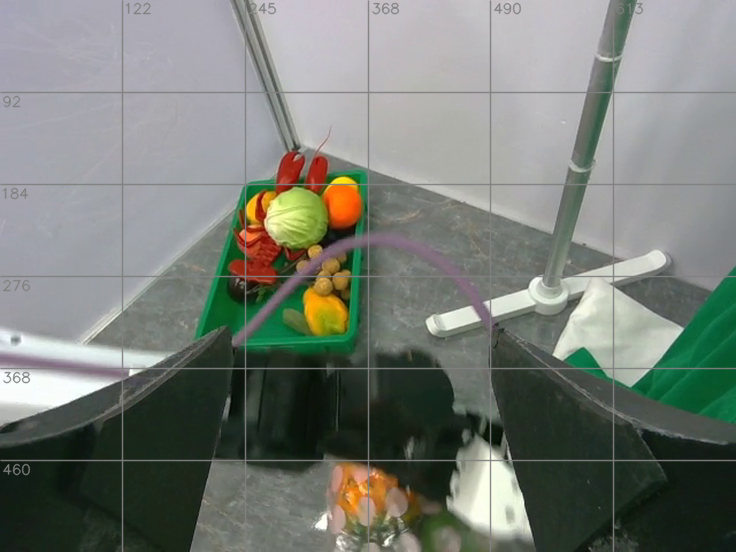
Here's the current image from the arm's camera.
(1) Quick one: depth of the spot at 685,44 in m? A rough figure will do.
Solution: 0.49 m
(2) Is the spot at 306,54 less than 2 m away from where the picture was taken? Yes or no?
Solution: Yes
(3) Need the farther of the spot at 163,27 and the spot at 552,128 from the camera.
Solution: The spot at 163,27
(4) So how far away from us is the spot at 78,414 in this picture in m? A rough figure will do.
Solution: 0.08 m
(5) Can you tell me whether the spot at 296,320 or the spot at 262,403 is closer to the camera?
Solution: The spot at 262,403
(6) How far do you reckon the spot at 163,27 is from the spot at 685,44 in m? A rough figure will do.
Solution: 0.76 m
